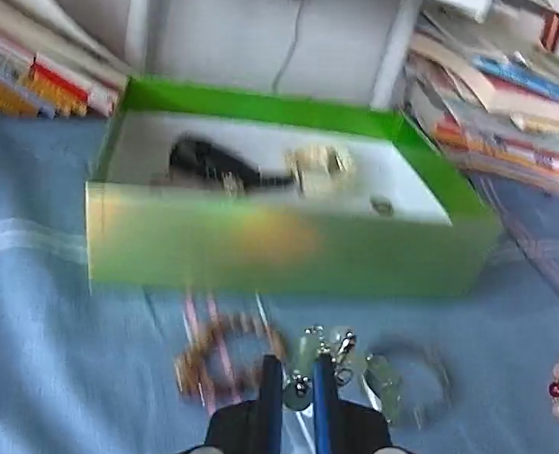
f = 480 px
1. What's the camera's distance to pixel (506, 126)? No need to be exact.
I'd estimate 51 centimeters.
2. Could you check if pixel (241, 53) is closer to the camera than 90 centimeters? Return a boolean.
True
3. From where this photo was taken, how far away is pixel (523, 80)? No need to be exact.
It's roughly 47 centimeters from the lens.
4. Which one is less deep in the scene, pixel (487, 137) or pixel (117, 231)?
Pixel (117, 231) is closest.
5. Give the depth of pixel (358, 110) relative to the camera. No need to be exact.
Roughly 46 centimeters from the viewpoint.
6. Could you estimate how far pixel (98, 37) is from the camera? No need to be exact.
Looks like 56 centimeters.
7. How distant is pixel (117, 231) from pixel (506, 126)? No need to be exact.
Straight line: 45 centimeters.
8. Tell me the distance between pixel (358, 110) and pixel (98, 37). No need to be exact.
Straight line: 36 centimeters.
